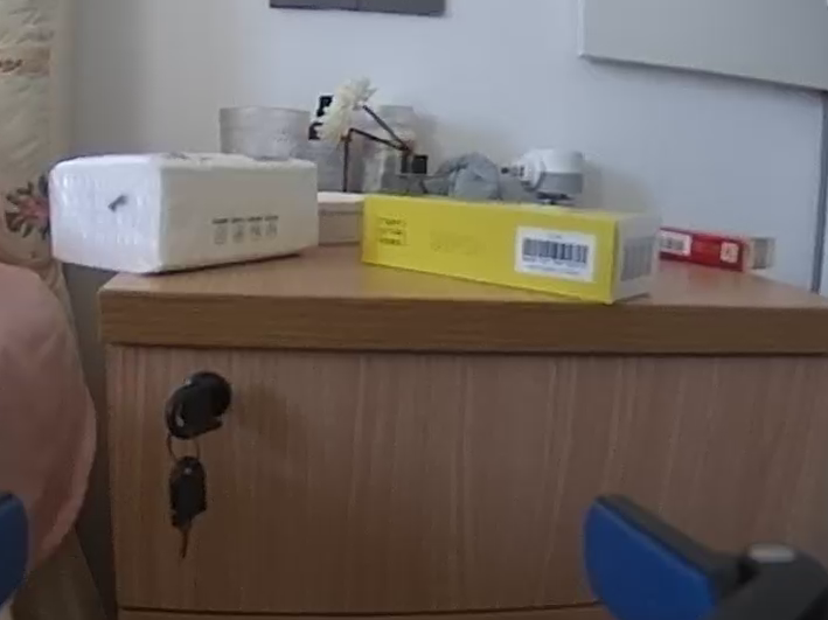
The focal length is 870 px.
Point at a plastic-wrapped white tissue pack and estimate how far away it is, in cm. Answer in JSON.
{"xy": [118, 210], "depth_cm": 43.3}
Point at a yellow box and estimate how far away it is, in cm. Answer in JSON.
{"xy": [571, 252], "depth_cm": 40.3}
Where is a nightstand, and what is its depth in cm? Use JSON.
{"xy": [416, 441], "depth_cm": 41.3}
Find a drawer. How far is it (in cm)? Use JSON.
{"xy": [364, 483], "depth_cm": 41.6}
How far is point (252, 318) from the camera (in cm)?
39.0
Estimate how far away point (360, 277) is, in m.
0.444
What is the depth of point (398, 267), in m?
0.481
